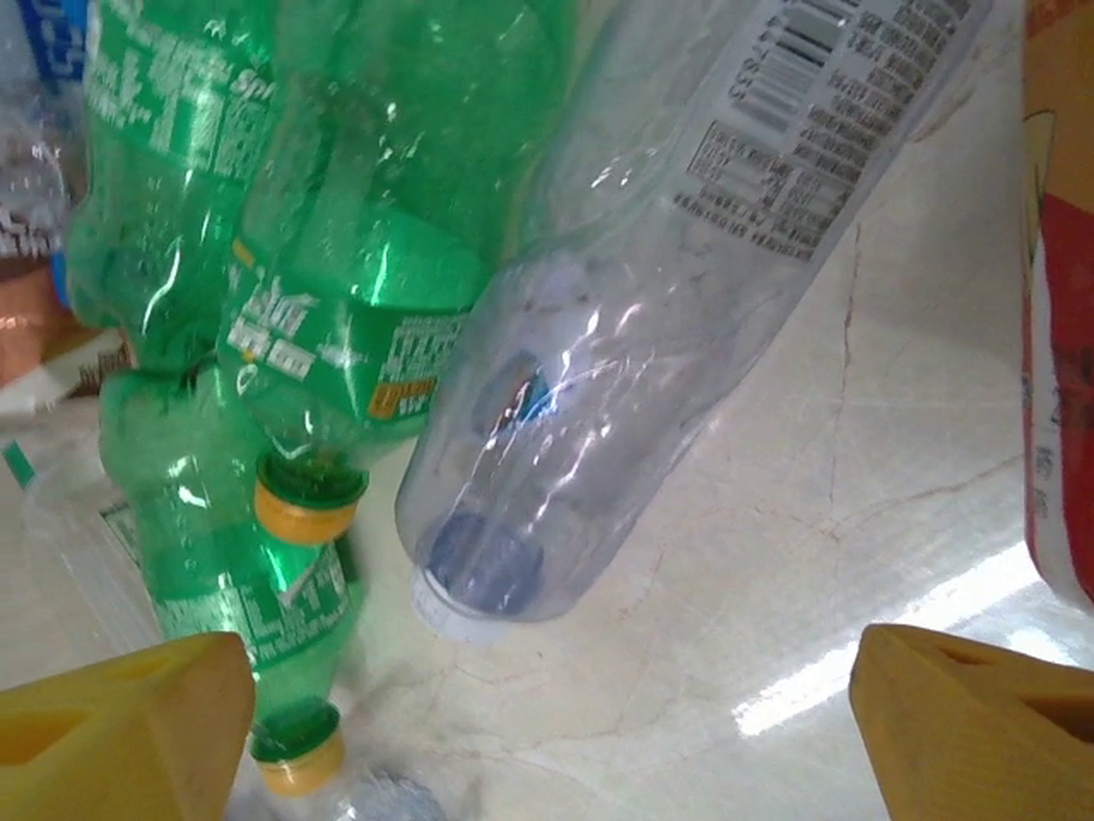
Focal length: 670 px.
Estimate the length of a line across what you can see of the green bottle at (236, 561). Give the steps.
Actual size: about 12.7 cm
Edges: (107, 383), (329, 689)
Size in the image = sqrt((329 - 107)^2 + (689 - 383)^2) = 378 px
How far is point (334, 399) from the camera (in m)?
0.154
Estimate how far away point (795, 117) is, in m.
0.092
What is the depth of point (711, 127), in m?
0.096
